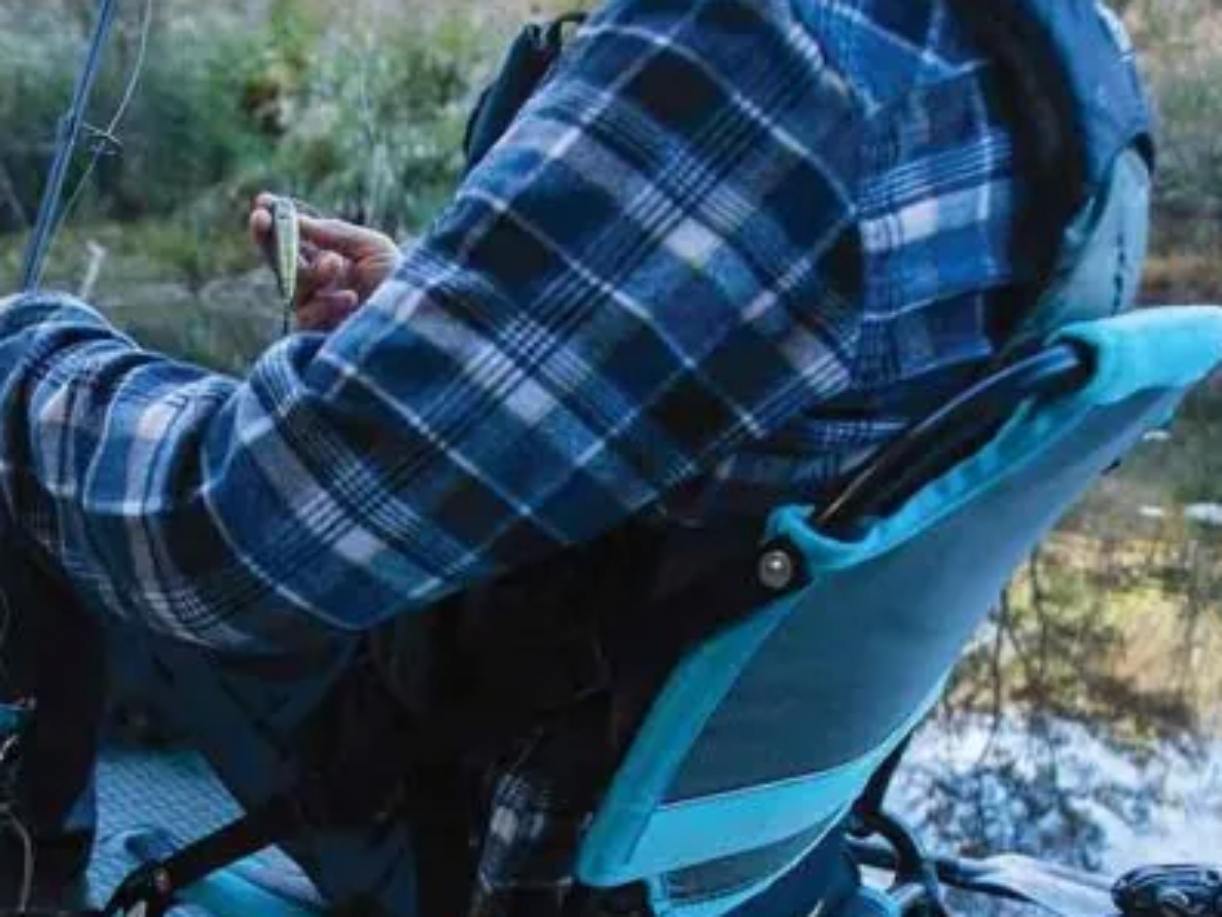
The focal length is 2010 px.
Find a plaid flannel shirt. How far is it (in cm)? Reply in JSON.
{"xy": [569, 322], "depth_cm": 101.4}
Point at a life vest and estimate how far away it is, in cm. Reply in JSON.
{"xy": [705, 572], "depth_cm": 111.0}
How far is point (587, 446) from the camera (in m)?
1.029
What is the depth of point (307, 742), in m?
1.325
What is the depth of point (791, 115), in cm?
97.9
